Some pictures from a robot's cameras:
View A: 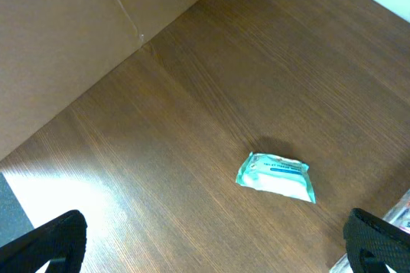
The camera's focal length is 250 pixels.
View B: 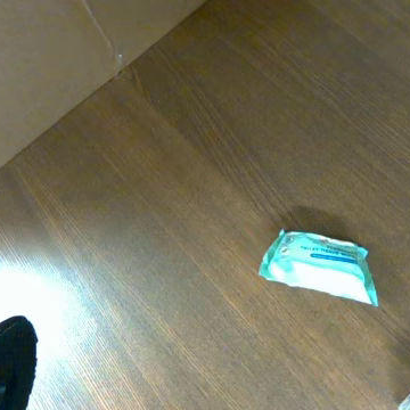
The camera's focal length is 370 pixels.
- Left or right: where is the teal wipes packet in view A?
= right
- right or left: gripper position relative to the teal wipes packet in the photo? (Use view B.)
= left
